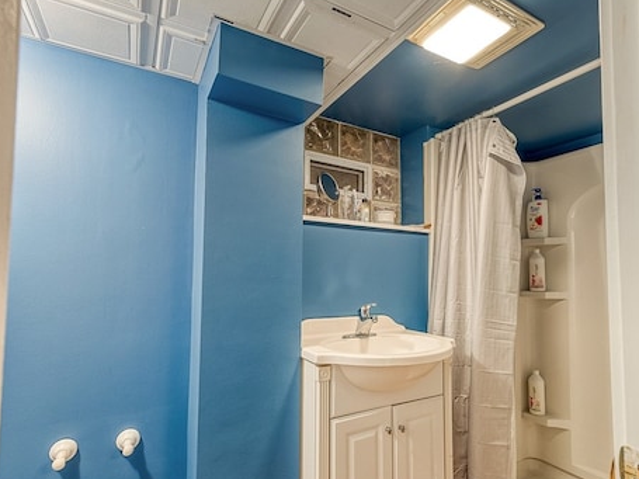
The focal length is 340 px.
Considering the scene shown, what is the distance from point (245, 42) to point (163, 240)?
687 mm

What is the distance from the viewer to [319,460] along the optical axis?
40.9 inches

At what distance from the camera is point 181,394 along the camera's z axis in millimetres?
1214

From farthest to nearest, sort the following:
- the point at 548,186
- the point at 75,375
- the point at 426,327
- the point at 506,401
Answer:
the point at 548,186
the point at 426,327
the point at 506,401
the point at 75,375

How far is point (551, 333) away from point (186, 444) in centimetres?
198

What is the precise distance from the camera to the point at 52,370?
108 centimetres

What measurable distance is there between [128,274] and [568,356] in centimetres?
222

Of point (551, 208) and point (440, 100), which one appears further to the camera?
point (551, 208)

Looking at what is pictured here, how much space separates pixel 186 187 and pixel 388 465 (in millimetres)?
1194

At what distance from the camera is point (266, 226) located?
3.85 feet

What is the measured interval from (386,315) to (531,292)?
99cm

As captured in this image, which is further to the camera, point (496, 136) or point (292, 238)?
point (496, 136)

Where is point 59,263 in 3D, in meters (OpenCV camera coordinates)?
(-0.78, 0.08, 1.12)

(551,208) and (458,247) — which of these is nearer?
(458,247)

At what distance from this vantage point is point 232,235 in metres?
1.13

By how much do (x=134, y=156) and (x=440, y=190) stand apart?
133 cm

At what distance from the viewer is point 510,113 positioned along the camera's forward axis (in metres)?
1.65

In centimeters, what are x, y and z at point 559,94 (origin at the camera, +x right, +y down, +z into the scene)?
(106, -63, 146)

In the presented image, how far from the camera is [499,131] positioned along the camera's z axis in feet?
5.03

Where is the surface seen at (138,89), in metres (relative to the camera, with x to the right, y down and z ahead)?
(-0.61, -0.51, 1.27)

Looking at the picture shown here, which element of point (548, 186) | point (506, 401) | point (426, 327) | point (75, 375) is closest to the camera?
point (75, 375)

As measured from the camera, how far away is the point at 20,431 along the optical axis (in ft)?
3.40

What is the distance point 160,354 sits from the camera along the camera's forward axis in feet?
3.94
